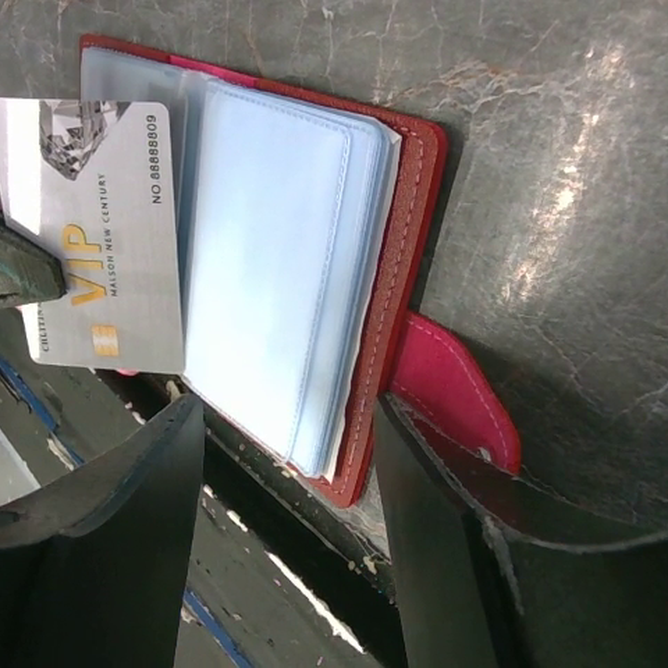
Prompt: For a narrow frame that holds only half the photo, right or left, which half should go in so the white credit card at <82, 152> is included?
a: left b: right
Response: a

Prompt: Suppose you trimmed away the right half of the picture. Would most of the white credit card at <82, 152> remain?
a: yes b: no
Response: a

